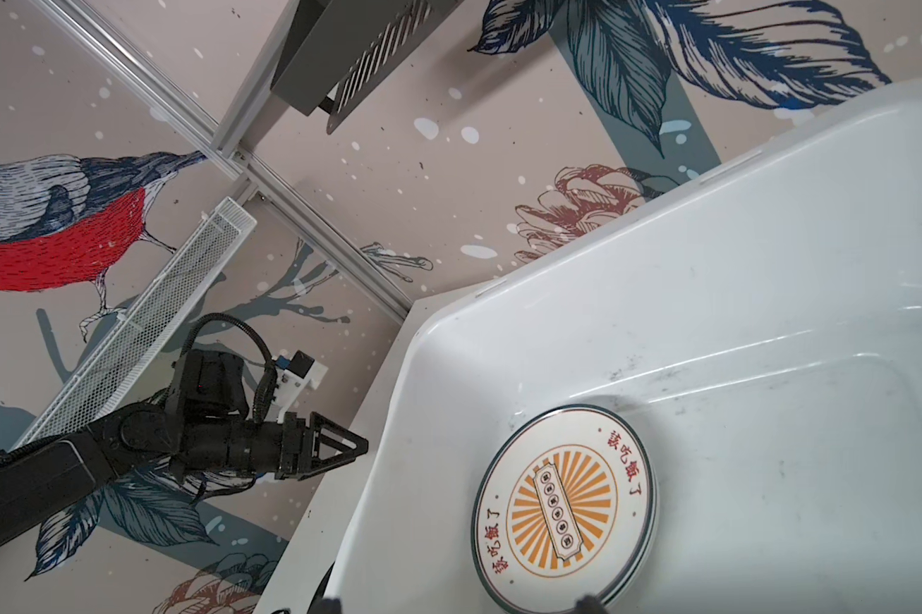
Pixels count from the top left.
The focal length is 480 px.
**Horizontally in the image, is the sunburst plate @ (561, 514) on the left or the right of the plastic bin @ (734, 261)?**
left

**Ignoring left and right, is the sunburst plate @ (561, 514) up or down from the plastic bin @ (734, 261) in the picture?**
down

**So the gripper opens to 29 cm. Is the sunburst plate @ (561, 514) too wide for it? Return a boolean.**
false

